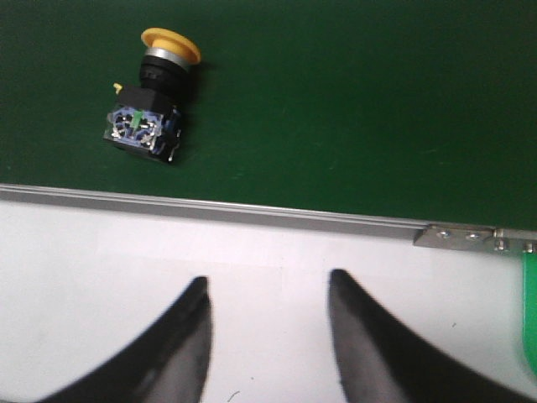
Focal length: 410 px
The approach depth from the fingertips to the metal bracket at (454,237) is about 12.8 cm.
From the hand's current position, the metal bracket at (454,237) is to the right.
